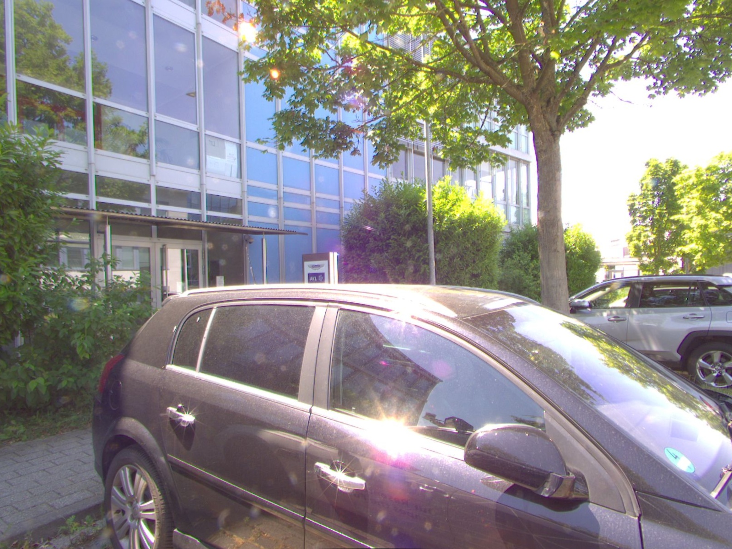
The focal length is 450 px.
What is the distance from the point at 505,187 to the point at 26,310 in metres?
20.7

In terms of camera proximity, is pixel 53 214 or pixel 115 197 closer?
pixel 53 214

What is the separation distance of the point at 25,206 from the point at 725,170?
2561 cm

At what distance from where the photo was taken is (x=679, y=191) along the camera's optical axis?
2251 cm

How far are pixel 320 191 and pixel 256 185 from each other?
7.63 feet

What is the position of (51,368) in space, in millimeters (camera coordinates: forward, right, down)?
(5127, -3566, 1030)

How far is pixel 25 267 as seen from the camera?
4.39 metres

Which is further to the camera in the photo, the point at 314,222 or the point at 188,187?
the point at 314,222

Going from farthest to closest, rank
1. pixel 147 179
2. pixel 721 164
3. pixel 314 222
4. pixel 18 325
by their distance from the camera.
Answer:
pixel 721 164, pixel 314 222, pixel 147 179, pixel 18 325

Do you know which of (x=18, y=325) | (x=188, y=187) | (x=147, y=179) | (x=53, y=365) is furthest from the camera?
(x=188, y=187)

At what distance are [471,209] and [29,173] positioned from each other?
860cm

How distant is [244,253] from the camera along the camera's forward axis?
38.0 feet

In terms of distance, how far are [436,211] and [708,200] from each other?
1708 cm

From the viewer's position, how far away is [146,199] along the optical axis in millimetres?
11139

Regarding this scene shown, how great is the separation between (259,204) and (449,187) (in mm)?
5029

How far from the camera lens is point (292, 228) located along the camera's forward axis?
42.1ft

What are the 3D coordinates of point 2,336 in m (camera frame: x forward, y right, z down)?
(4.61, -3.70, 0.61)

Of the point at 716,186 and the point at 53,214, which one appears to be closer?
the point at 53,214

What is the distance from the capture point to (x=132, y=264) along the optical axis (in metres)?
13.8

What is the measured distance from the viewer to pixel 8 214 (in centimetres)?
494

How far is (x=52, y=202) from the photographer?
16.1 feet

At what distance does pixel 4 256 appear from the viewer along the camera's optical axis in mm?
4332

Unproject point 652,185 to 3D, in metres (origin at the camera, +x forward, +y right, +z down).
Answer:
(24.53, 15.73, -4.70)
